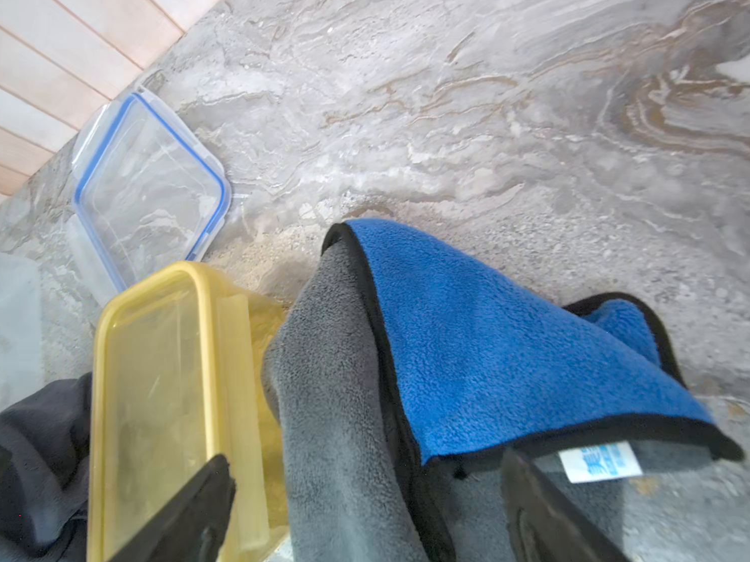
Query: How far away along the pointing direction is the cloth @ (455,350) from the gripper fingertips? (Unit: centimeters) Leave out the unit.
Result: 7.5
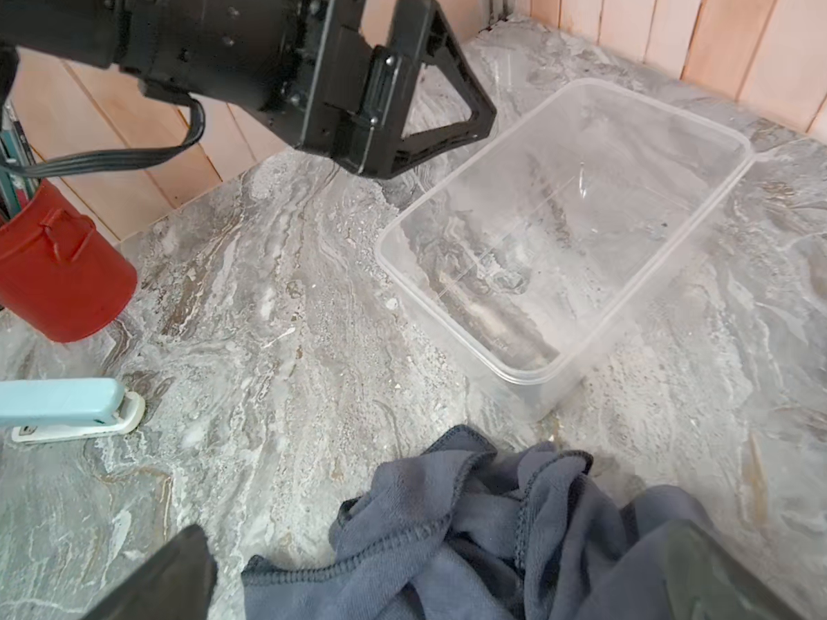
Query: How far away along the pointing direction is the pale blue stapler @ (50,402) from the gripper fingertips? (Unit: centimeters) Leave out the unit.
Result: 19.8
